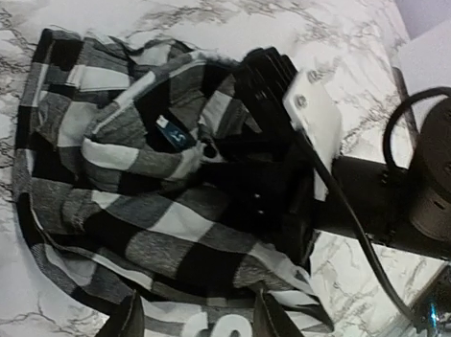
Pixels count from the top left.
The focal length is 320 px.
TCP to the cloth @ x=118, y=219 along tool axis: 10.6 cm
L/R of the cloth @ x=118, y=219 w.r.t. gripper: left
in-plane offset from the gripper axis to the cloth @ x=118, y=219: 5.3 cm to the left, 4.7 cm down
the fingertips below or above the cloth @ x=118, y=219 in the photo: below
